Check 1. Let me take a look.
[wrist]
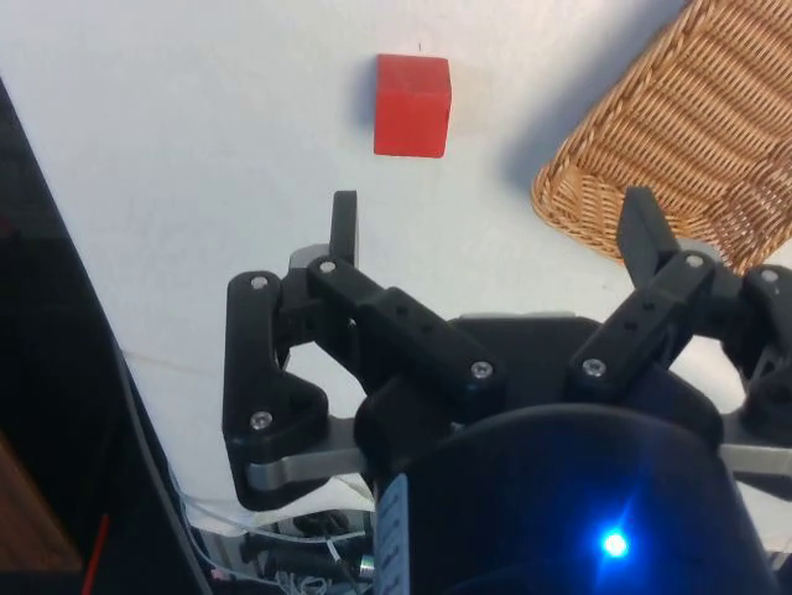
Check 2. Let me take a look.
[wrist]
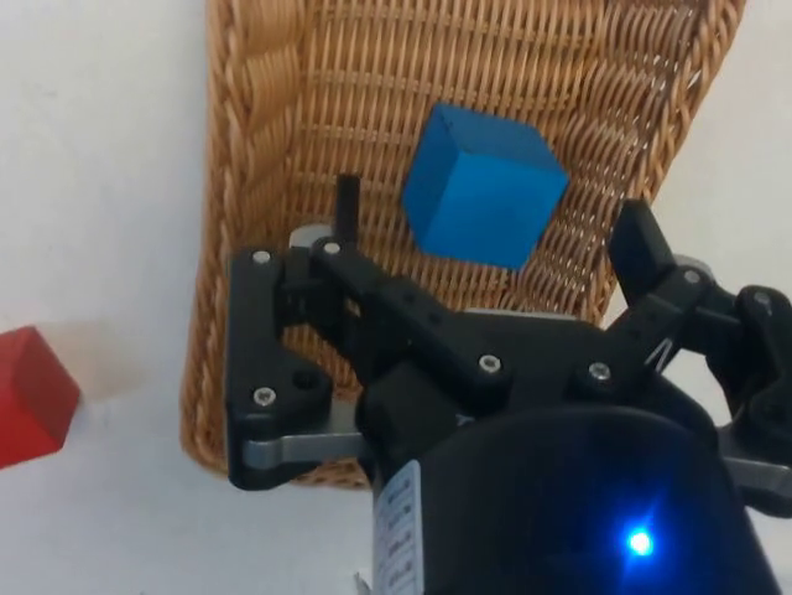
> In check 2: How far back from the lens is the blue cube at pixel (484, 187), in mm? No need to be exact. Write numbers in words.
Three hundred eight millimetres
